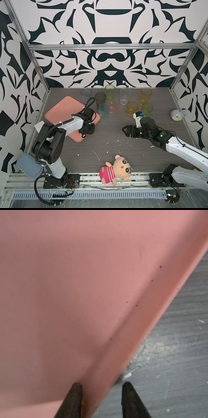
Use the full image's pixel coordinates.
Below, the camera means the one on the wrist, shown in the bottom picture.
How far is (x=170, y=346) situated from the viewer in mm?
99

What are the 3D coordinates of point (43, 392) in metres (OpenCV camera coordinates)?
(-0.040, 0.049, 0.097)

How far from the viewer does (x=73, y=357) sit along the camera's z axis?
0.093m

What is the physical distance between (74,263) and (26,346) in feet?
0.180

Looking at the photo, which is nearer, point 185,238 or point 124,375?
point 185,238

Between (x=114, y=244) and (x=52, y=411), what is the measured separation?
110mm

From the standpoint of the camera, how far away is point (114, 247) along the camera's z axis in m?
0.078

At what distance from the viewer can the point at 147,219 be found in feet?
0.246

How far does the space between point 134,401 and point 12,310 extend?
0.081m

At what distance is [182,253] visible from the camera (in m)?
0.081

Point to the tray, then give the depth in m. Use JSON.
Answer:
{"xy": [1, 275], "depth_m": 0.076}

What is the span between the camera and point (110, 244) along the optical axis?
77 millimetres

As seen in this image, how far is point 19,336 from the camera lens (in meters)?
0.086

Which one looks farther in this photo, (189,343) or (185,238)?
(189,343)

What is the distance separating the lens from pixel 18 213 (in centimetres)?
6.9

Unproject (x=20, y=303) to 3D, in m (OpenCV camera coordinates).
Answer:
(-0.047, -0.006, 0.081)

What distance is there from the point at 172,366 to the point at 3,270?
0.120 meters
